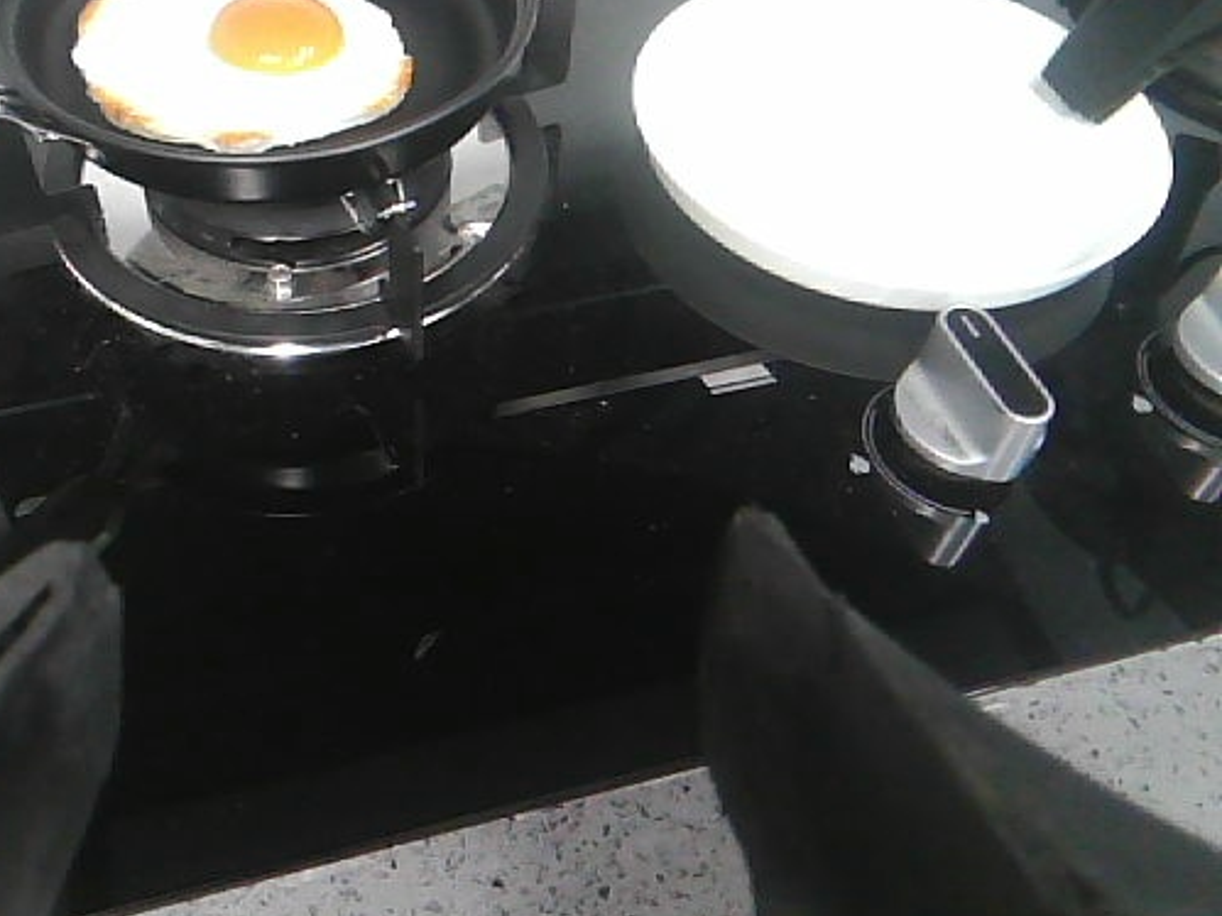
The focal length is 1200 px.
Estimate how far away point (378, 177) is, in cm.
33.8
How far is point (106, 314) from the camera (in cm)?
39.3
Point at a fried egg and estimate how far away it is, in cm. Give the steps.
Position in the image: (228, 57)
Opposite edges: (77, 44), (412, 72)
Apparent size = sqrt((412 - 77)**2 + (72 - 44)**2) = 336 px
Real size ~ 10.4 cm
Distance from the camera = focal length * real size / apparent size = 1200 * 10.4 / 336 = 37.1 cm
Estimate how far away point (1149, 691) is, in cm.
31.0
